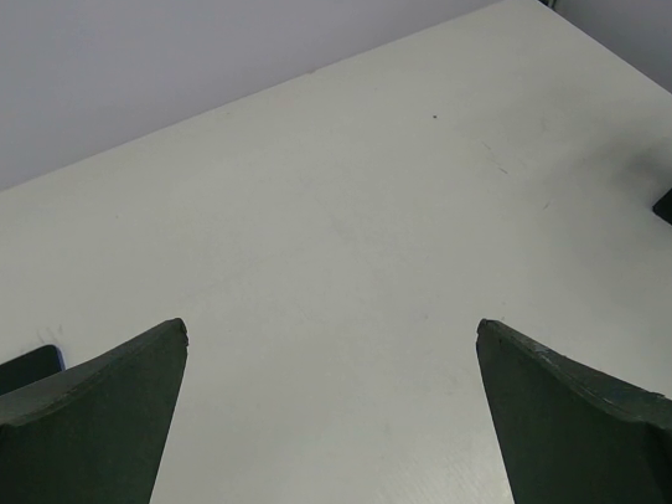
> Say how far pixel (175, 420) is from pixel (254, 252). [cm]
Roughly 19.0cm
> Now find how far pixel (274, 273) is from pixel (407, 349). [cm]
Roughly 16.0cm
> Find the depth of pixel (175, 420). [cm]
Roughly 43.8cm
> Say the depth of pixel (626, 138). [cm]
Roughly 62.1cm
